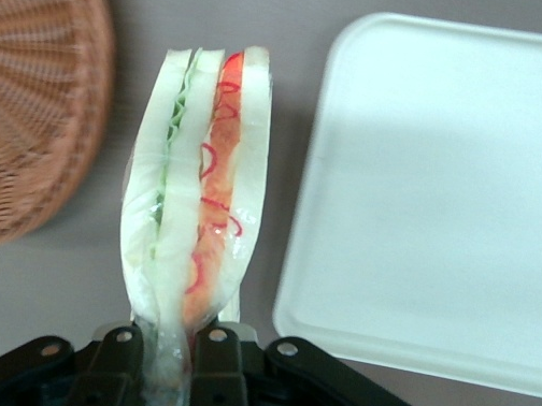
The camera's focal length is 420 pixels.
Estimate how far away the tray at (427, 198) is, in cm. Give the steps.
Actual size ≈ 27.0 cm
Edges: (411, 371), (479, 27)
Size in the image = √((479 - 411)² + (371 - 27)²) = 351 px
Distance from the camera = focal length · actual size / size in the image = 420 · 27.0 / 351 = 32.3 cm
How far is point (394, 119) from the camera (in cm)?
28.9
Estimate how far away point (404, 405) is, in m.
0.089
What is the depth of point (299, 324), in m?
0.349
